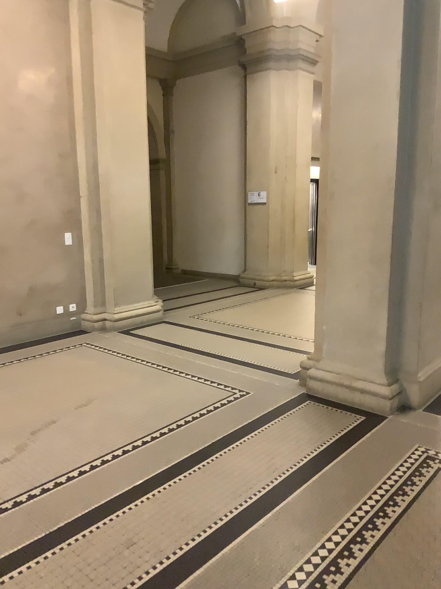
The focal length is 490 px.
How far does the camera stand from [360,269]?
373 centimetres

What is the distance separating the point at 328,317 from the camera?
12.9 ft

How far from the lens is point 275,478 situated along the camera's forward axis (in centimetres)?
276

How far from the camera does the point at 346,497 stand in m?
2.58

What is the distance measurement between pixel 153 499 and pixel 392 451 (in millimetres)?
1513

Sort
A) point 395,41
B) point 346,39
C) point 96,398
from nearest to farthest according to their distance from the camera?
point 395,41 → point 346,39 → point 96,398

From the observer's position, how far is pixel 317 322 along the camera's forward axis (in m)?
3.98

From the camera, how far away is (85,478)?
281 cm

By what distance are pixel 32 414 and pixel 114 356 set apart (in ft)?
4.51

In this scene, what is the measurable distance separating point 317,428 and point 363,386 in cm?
63

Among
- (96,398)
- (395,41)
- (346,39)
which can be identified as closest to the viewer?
(395,41)

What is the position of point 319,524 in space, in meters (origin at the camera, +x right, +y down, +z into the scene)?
(0.48, 1.15, 2.37)

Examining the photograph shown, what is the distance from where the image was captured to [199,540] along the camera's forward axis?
7.40 feet

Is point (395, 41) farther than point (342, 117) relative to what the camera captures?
No

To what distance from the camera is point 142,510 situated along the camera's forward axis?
2500mm

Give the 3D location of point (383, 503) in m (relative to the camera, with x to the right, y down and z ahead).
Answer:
(0.85, 1.11, 2.51)

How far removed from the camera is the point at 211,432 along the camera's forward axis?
3352mm

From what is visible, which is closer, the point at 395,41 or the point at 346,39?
the point at 395,41

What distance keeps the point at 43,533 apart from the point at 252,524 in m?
1.00

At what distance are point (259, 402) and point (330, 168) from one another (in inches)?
75.6

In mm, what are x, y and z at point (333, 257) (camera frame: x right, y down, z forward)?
(900, -240, 3859)

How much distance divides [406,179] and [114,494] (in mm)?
2886
